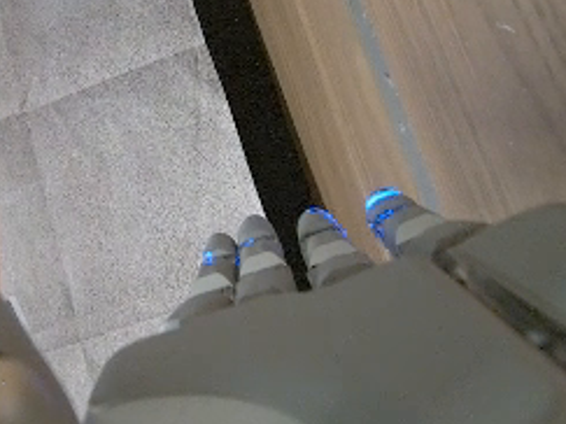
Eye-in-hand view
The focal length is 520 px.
### Along the viewing direction, how far away is the surface at x=105, y=45? Tell me briefly.
The depth is 19.2 in.

### Along the viewing direction, how far away is the surface at x=126, y=59? Tell me briefly.
The depth is 19.2 in.

### Along the viewing direction, how far away is the surface at x=455, y=38? Tell me briefly.
The depth is 8.8 in.

### Along the viewing direction, how far away is the surface at x=52, y=10? Tell me briefly.
The depth is 19.0 in.

### Along the viewing direction, how far away is the surface at x=287, y=103? Tell me briefly.
The depth is 20.8 in.

### Along the viewing direction, how far away is the surface at x=192, y=22? Tell me briefly.
The depth is 19.7 in.

### Next, the distance between the surface at x=455, y=38 and the surface at x=122, y=29. Tell me briefly.
They're about 14.3 in apart.

### Could you work out the distance between the surface at x=126, y=59 and the surface at x=287, y=103? Tell me briefly.
The distance is about 6.5 in.

